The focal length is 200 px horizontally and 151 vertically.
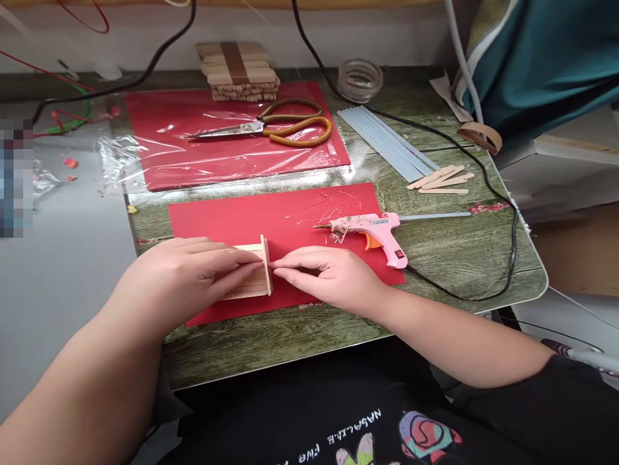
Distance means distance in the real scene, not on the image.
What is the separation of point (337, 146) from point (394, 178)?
0.376 ft

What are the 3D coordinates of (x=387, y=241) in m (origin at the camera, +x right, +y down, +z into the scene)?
(0.111, 0.018, 0.281)

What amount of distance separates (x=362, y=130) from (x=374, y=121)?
0.033 meters

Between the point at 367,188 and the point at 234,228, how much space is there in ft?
0.704

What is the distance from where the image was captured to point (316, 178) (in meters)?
0.317

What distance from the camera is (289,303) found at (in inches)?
10.90

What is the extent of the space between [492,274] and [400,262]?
17.3cm

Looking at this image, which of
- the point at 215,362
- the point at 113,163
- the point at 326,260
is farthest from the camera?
the point at 113,163

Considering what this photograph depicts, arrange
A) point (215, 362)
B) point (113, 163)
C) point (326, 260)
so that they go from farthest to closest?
point (113, 163), point (215, 362), point (326, 260)

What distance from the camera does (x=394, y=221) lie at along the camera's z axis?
0.287 meters

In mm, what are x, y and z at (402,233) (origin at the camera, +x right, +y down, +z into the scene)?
(146, 2, 307)

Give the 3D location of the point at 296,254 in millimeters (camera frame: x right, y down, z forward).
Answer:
(-14, 35, 243)

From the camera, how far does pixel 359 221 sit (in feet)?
0.919

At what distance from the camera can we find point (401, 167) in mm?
333

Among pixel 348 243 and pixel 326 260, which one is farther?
pixel 348 243

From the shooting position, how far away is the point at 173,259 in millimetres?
183

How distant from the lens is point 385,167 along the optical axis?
333 mm

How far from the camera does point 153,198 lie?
305 mm

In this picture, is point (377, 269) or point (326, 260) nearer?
point (326, 260)

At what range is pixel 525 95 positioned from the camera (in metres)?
0.347

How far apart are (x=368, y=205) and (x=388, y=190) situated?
49mm

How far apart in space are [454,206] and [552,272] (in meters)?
0.755
